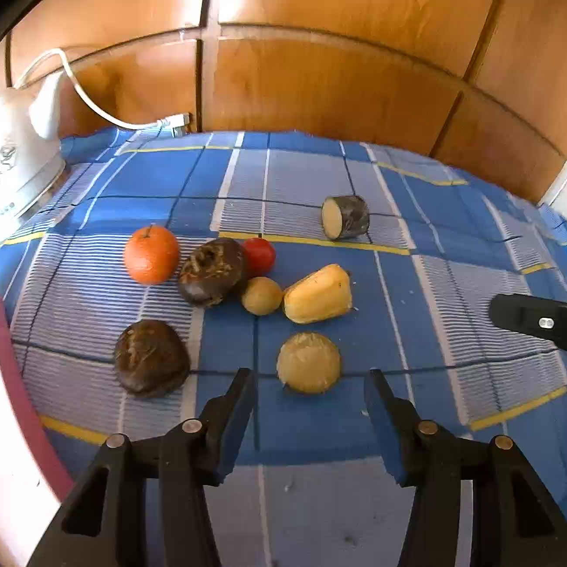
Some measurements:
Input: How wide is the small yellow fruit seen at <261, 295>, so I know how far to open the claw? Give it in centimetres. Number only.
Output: 2.3
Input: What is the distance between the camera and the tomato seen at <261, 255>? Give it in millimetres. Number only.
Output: 171
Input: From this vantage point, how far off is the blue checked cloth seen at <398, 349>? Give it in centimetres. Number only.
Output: 17.4
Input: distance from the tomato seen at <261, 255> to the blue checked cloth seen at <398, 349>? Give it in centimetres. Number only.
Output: 11.1
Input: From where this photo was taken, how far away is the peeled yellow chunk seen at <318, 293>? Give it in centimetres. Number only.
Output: 15.6
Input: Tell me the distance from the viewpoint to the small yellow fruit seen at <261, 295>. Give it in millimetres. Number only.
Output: 155
